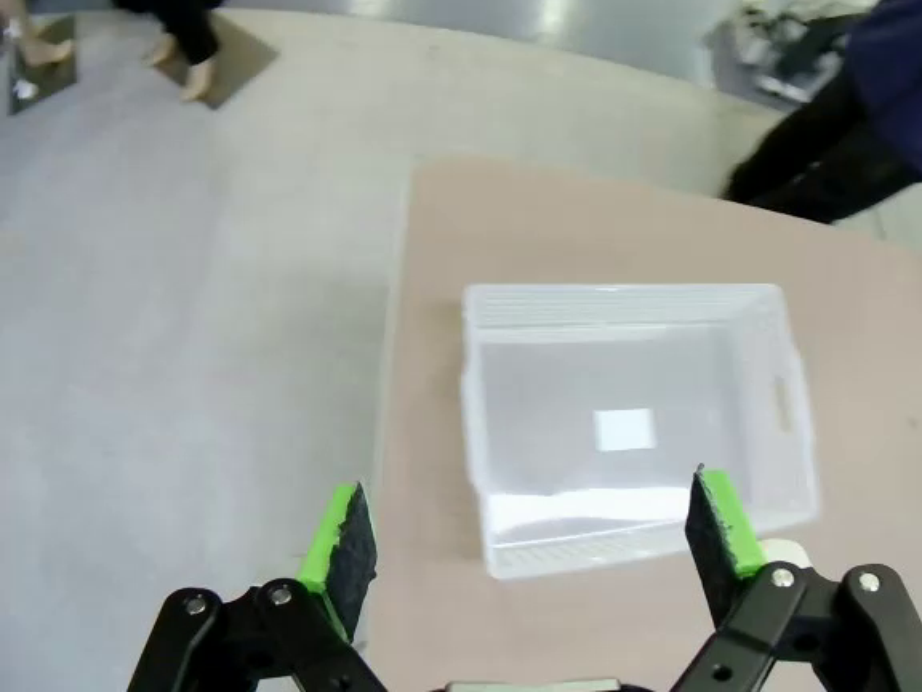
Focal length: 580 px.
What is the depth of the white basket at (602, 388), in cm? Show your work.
Real size ≈ 21.6 cm
Opposite edges: (626, 285), (649, 556)
Apparent size = sqrt((649 - 626)^2 + (556 - 285)^2) = 272 px
Distance = focal length * real size / apparent size = 580 * 21.6 / 272 = 46.1 cm
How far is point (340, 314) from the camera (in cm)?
136.3
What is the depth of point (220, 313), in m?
1.298
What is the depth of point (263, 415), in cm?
125.8
